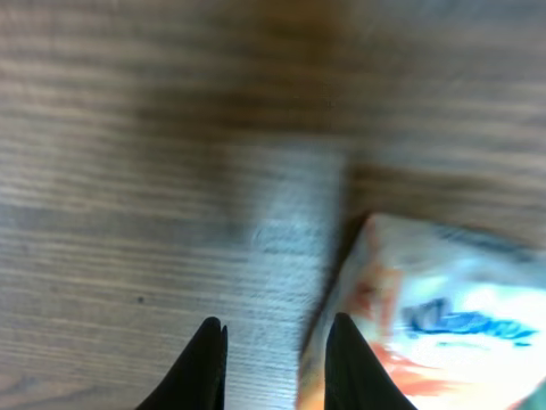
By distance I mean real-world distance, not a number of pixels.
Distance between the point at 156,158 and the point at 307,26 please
approx. 0.05 m
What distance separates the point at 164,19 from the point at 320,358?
approx. 0.11 m
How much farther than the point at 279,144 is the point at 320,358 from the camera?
approx. 0.03 m
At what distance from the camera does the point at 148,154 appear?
approx. 0.10 m
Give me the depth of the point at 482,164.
approx. 0.09 m
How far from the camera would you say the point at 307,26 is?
approx. 0.08 m
